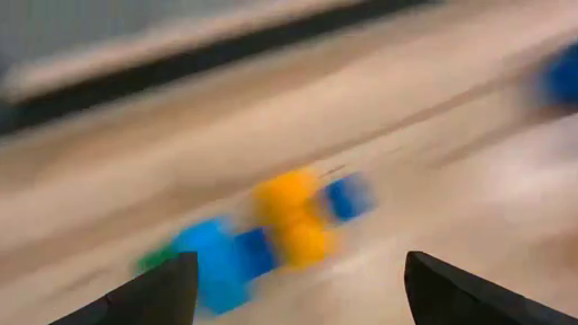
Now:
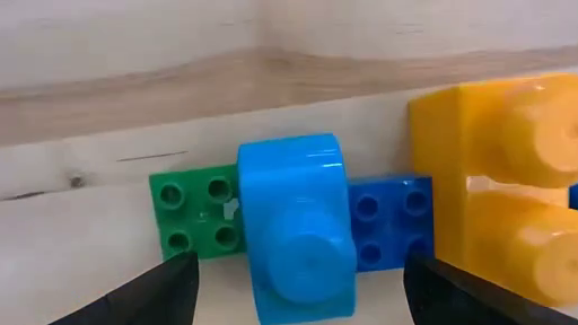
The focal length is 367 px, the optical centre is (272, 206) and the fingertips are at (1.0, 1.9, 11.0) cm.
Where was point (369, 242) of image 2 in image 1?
[248, 261]
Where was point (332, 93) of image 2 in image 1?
[208, 199]
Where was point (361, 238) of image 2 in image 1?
[244, 260]
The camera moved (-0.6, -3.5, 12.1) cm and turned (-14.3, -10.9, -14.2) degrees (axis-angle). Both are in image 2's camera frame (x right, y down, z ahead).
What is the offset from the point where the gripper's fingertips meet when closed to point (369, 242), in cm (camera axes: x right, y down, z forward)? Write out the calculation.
In image 1: (248, 261)
Lens distortion: small
With the camera's turn undone = (248, 261) rotated by (14.3, 10.9, 14.2) degrees = (316, 171)
Shift in y = 171 - 242 = -71 px
Pixels from centre = 171 - 206 = -35 px
Depth = (focal length × move down - pixels from centre × move ahead) / shift = (367 × (-3.5) - (-35) × 12.1) / (-71) = (-1284.5 - (-423.5)) / (-71) = -861 / (-71) = 12.1 cm
Right of the camera = (x - centre x) × depth / focal length = (369 - 272) × 12.1 / 367 = 3.2 cm
Down from the camera = (y - centre y) × depth / focal length = (242 - 206) × 12.1 / 367 = 1.2 cm
Offset = (right, down, depth) - fingertips = (3.2, 1.2, 12.1) - (1.0, 1.9, 11.0) = (2.2, -0.7, 1.1) cm
Between the fingers? maybe
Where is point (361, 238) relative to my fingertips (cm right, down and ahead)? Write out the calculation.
In image 1: (244, 260)
Lens distortion: small
With the camera's turn undone = (244, 260) rotated by (14.3, 10.9, 14.2) degrees = (313, 169)
Shift in y = 169 - 238 = -69 px
Pixels from centre = 169 - 206 = -37 px
Depth = (focal length × move down - pixels from centre × move ahead) / shift = (367 × (-3.5) - (-37) × 12.1) / (-69) = (-1284.5 - (-447.7)) / (-69) = -836.8 / (-69) = 12.1 cm
Right of the camera = (x - centre x) × depth / focal length = (361 - 272) × 12.1 / 367 = 2.9 cm
Down from the camera = (y - centre y) × depth / focal length = (238 - 206) × 12.1 / 367 = 1.1 cm
Offset = (right, down, depth) - fingertips = (2.9, 1.1, 12.1) - (1.0, 1.9, 11.0) = (1.9, -0.8, 1.1) cm
Between the fingers? maybe
